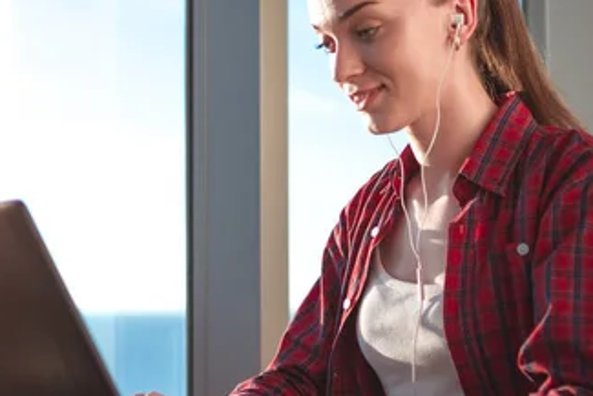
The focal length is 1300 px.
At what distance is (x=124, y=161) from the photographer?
255 cm

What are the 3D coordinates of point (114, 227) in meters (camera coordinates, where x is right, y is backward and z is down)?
(-0.35, -2.51, 0.06)

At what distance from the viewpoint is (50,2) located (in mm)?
2417

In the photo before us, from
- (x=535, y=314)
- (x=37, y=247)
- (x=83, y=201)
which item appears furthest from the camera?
(x=83, y=201)

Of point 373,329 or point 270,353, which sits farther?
point 270,353

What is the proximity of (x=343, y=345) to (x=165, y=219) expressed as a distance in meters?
0.89

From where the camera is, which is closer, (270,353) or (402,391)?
(402,391)

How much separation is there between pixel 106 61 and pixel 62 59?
0.40 ft

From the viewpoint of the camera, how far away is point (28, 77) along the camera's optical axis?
234 centimetres

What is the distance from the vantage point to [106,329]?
8.25 feet

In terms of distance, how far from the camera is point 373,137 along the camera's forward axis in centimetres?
322

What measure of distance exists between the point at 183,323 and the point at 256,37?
0.60 m

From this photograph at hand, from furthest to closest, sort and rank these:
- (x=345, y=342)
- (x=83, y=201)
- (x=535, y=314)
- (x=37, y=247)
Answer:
(x=83, y=201), (x=345, y=342), (x=535, y=314), (x=37, y=247)

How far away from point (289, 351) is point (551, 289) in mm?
546

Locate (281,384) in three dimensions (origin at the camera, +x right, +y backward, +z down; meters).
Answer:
(-0.02, -1.83, 0.26)

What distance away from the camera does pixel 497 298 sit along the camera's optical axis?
1.62 metres

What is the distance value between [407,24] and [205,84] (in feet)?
3.35

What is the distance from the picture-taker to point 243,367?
261 centimetres

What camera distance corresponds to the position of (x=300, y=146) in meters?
2.94

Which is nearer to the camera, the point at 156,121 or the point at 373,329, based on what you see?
the point at 373,329

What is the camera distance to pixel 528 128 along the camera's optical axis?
67.4 inches

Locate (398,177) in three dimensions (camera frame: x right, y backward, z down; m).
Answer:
(0.15, -1.89, -0.03)

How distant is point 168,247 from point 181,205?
0.10 meters
